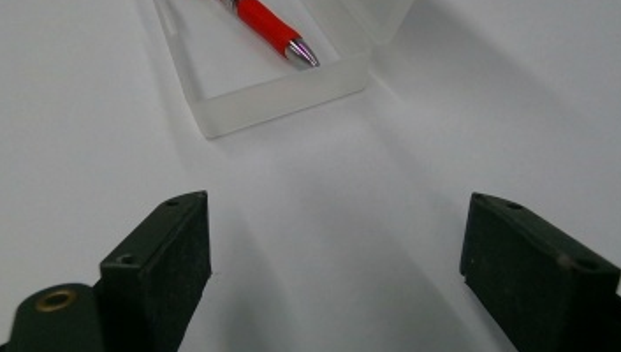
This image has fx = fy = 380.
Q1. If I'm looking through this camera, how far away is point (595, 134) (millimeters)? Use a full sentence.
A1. Point (595, 134) sits 142 mm from the camera.

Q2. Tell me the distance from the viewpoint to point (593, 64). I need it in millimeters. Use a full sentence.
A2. Point (593, 64) appears at a camera distance of 162 mm.

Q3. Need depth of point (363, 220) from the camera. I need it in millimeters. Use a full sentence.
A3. The depth of point (363, 220) is 124 mm.

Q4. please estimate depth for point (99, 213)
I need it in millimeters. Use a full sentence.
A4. Point (99, 213) has a depth from the camera of 128 mm.

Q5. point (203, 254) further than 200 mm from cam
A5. No

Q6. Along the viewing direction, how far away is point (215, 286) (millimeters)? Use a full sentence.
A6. The distance from the camera to point (215, 286) is 113 mm.

